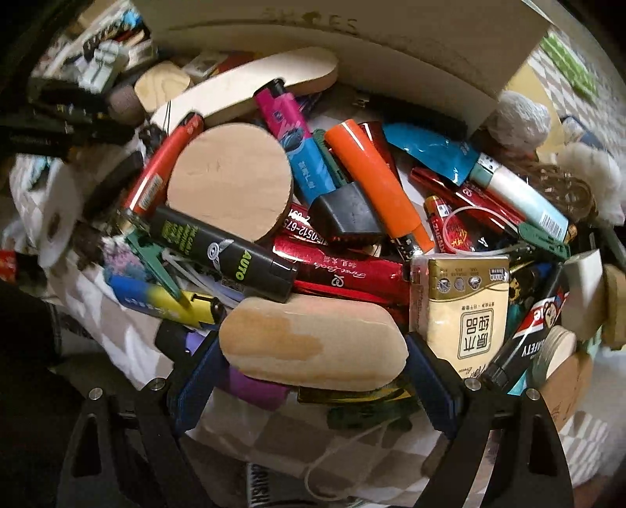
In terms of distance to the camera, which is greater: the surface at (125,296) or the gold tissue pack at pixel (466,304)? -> The surface at (125,296), I'd say.
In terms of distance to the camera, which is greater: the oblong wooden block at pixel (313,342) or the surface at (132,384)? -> The surface at (132,384), I'd say.
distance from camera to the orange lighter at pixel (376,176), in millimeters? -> Estimated at 104 mm.
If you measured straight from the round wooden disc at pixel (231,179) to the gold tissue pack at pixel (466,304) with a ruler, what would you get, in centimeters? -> I'd say 11.3 cm.
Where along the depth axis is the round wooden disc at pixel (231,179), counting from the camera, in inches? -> Depth: 3.8 in.
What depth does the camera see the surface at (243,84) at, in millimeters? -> Around 102 mm.
